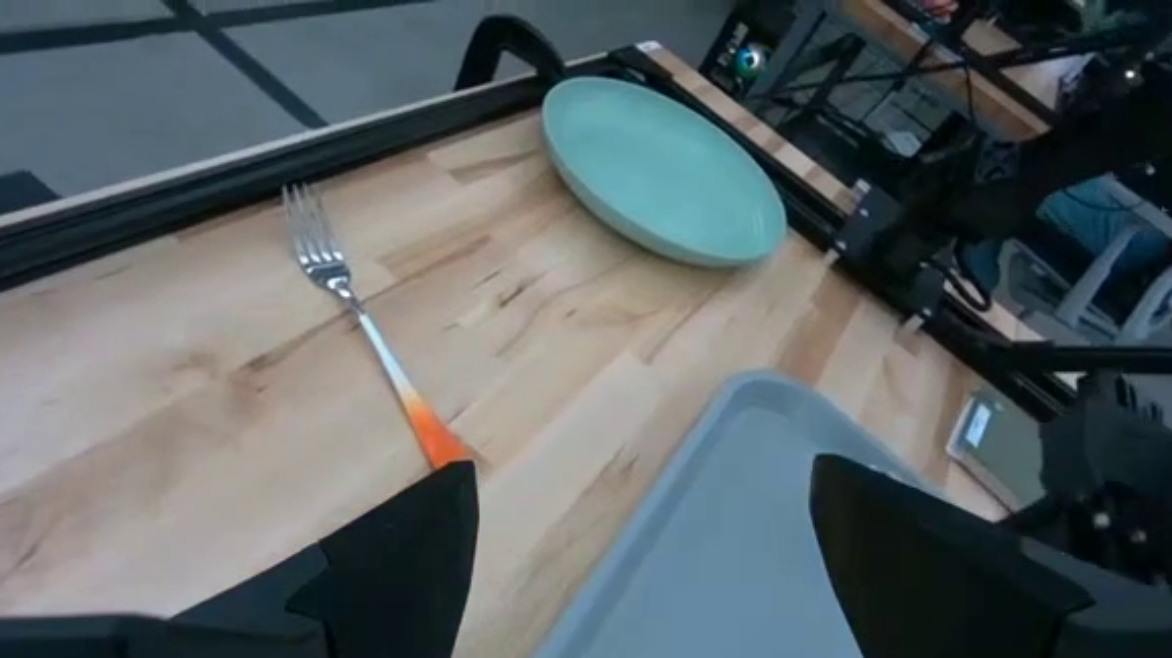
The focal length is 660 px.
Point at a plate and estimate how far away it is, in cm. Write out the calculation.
Position in the image: (665, 179)
Edge pixels: (545, 98), (773, 250)
Size in pixels = sqrt((773 - 545)**2 + (250 - 98)**2) = 274 px
Physical size ~ 24.7 cm
Depth = focal length * physical size / size in pixels = 660 * 24.7 / 274 = 59.5 cm
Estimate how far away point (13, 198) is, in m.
0.648
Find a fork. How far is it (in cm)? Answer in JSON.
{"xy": [321, 260], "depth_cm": 40.4}
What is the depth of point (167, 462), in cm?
29.8
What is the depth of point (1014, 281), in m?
2.106
